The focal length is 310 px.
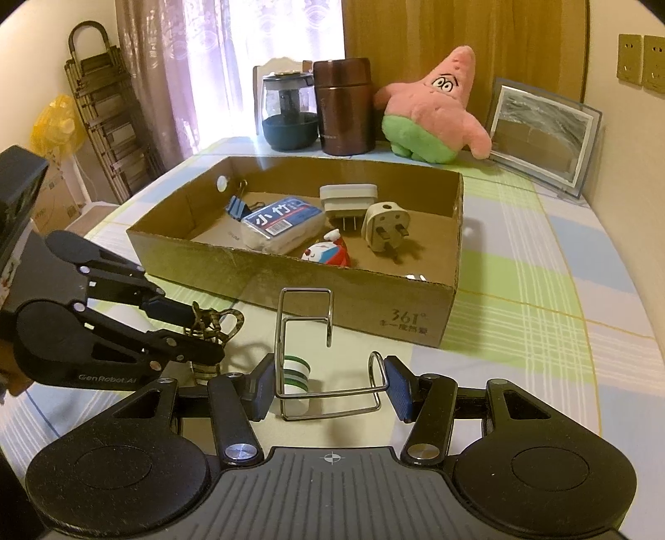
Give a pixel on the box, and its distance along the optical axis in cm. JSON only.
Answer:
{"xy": [374, 299], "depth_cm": 22.4}

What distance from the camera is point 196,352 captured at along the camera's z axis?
192 millimetres

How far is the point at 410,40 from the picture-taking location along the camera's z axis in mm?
454

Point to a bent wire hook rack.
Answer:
[279,353]

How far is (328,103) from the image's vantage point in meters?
0.51

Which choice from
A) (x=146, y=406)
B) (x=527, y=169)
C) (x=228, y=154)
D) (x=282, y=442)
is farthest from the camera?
(x=228, y=154)

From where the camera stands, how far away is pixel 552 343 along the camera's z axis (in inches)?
8.92

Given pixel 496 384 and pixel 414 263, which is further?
pixel 414 263

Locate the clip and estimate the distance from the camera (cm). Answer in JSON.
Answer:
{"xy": [215, 322], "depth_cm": 22.6}

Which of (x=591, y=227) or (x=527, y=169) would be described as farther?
(x=527, y=169)

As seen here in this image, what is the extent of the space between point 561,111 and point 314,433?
612mm

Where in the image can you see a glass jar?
[288, 112]

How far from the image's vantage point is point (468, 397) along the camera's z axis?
8.5 centimetres

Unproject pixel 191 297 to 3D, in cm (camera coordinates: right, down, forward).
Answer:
(-14.7, 1.0, 30.5)

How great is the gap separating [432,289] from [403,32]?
1.854 feet

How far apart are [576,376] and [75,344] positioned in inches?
13.76

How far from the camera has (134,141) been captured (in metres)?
1.81

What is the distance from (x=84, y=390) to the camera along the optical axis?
216 mm

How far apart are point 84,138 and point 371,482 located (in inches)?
90.80

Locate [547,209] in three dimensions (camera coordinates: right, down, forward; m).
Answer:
(0.341, -0.125, 0.396)

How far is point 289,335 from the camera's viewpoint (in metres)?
0.26
